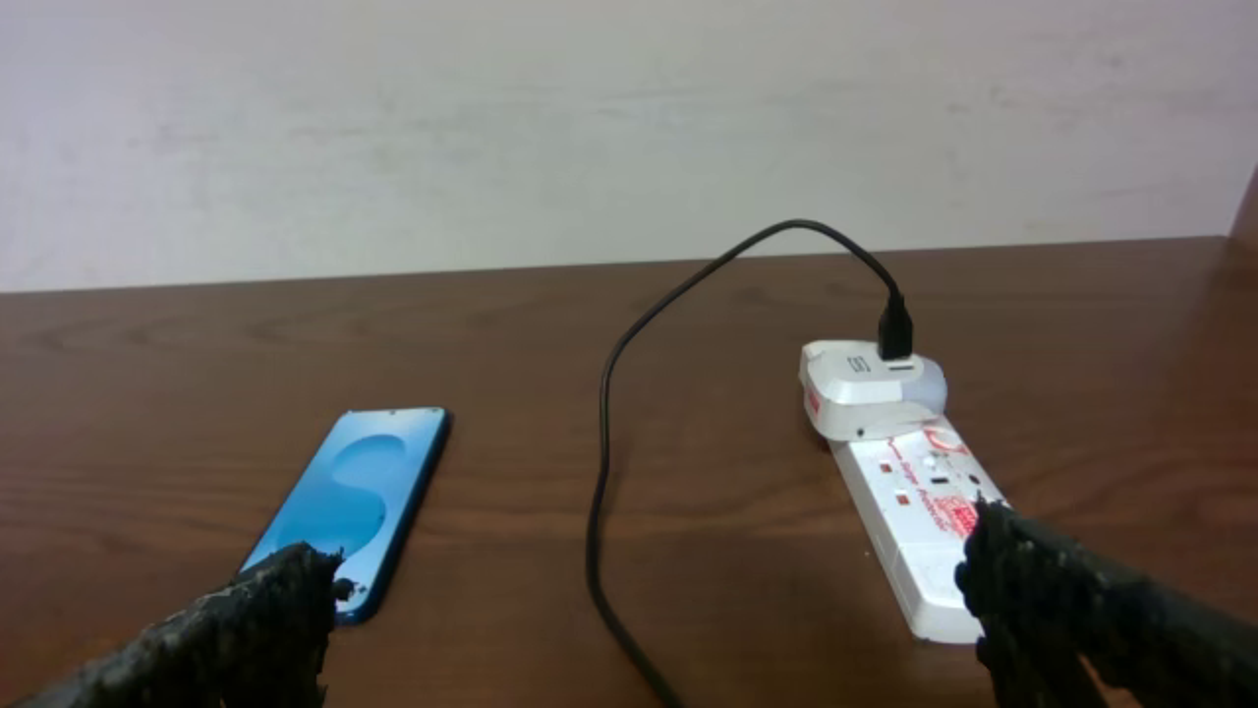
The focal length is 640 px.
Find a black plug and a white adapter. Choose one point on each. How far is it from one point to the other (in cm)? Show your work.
Black plug: pixel (893, 323), depth ≈ 34.1 cm
White adapter: pixel (914, 474), depth ≈ 31.8 cm
Offset across the image ≈ 7.7 cm
Depth offset = 34.1 - 31.8 = 2.3 cm
Straight-line distance = √(offset across the image² + depth offset²) = √(7.7² + 2.3²) = 8.0 cm
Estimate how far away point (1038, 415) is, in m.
0.384
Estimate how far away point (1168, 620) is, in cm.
6.4
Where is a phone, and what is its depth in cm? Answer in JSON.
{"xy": [346, 512], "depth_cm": 33.0}
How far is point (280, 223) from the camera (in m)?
0.609
